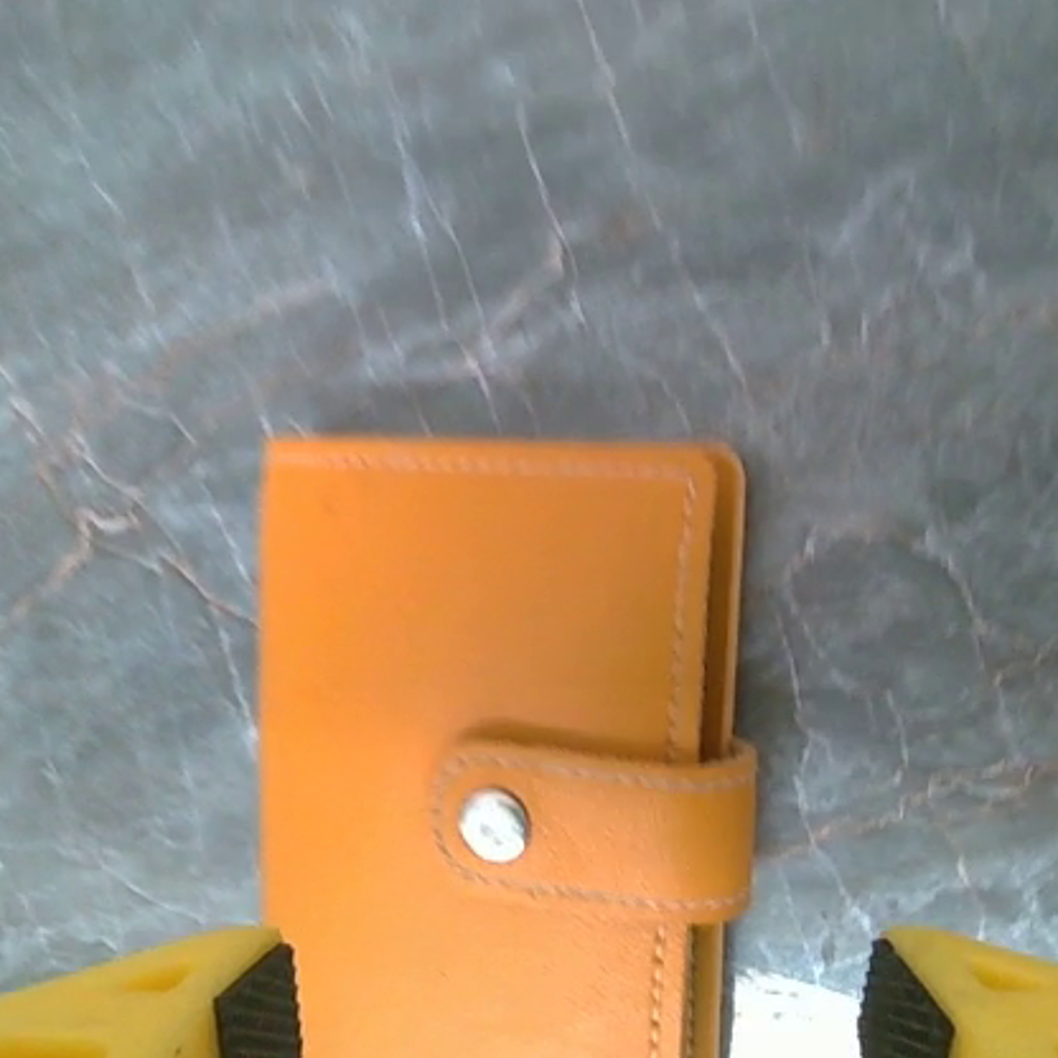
Judging from the image, the closing strap is about four centimetres long.
To fit around the closing strap, the fingers should spread two centimetres.
In this image, the depth of the closing strap is roughly thirteen centimetres.
The distance from the camera to the card holder comes out to thirteen centimetres.
